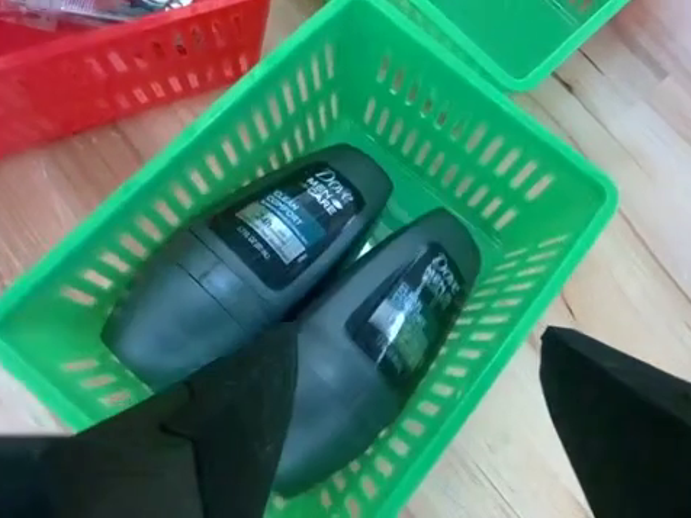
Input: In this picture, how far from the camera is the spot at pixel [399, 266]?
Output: 15.5 cm
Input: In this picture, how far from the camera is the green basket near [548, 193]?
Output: 15.7 cm
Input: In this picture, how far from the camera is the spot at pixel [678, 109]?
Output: 21.8 cm
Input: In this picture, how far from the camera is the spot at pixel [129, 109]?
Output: 19.4 cm
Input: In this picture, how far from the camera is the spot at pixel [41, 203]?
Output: 19.1 cm
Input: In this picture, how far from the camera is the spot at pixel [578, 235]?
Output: 14.0 cm
